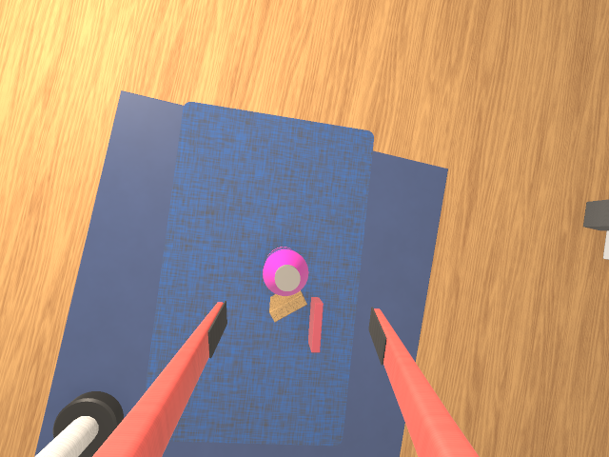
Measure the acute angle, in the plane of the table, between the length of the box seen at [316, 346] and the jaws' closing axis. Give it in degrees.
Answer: 88
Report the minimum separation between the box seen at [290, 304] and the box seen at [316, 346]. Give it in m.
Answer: 0.021
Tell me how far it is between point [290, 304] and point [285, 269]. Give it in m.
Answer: 0.082
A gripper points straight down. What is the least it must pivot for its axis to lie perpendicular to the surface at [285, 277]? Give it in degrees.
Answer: 0
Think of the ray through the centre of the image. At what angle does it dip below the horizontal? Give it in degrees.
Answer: 83
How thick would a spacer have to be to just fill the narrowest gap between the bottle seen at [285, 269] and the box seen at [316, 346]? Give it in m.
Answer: 0.044
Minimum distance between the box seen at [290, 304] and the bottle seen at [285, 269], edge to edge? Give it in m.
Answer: 0.008
